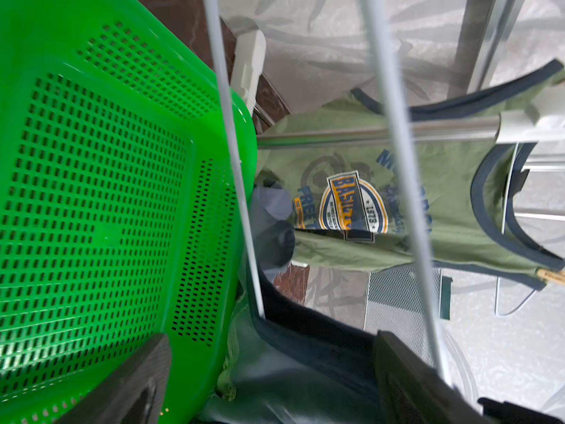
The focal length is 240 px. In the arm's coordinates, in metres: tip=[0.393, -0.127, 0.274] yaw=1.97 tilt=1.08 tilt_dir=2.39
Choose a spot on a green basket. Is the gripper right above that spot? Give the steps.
Green basket: pixel (86, 243)
Where the gripper would land: (37, 254)
Offset right in the image ≈ 0.039 m
Offset up in the image ≈ 0.002 m
Image right, in the arm's axes = (cos(yaw), sin(yaw)) = (cos(1.97), sin(1.97)) = (-0.389, 0.921)
Image up, in the arm's axes = (-sin(yaw), cos(yaw)) = (-0.921, -0.389)
Move = offset right × image right + offset up × image up = 0.039 × (-0.389, 0.921) + 0.002 × (-0.921, -0.389) = (-0.017, 0.035) m
New position = tip + move = (0.393, -0.127) + (-0.017, 0.035) = (0.376, -0.092) m
Length of the move = √((-0.017)² + 0.035²) = 0.039 m
Lined up (within 0.02 m)? 0.039 ≥ 0.02, so no
